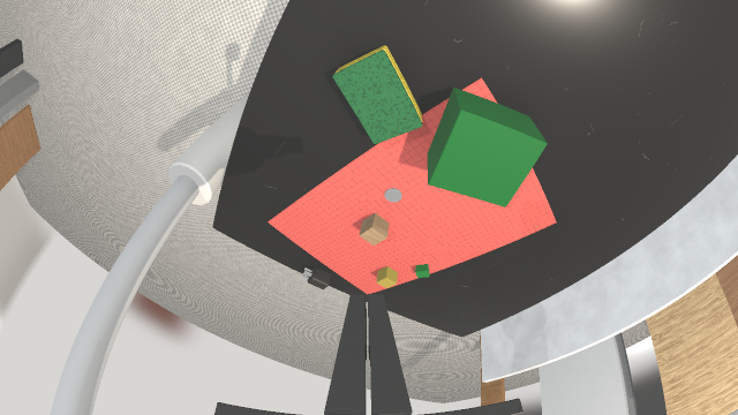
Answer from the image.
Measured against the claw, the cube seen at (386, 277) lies right.
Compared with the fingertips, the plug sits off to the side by 4 inches left.
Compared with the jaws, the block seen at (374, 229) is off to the right.
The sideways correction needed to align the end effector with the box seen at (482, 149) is 4 inches right.
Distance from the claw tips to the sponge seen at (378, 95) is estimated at 8 inches.
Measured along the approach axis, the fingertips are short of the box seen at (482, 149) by 6 inches.
